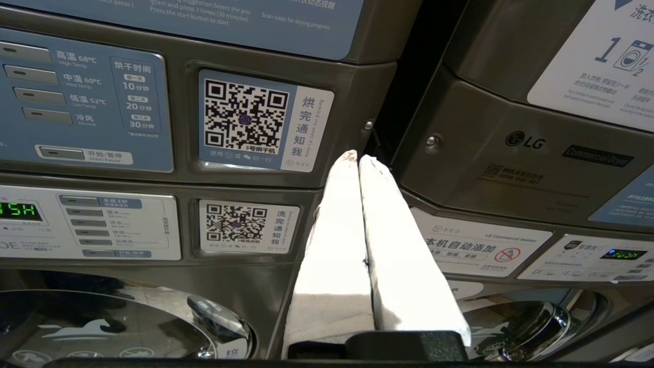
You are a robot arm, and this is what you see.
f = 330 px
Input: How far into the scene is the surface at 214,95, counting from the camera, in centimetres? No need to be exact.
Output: Depth: 25 cm.
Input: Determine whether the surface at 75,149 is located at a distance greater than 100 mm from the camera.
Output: Yes
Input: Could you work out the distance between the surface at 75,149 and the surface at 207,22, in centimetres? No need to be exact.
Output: It comes to 15 cm.
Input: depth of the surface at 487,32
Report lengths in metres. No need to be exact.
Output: It's about 0.26 m away.
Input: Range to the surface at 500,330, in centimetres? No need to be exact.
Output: About 70 cm.
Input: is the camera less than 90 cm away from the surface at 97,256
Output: Yes
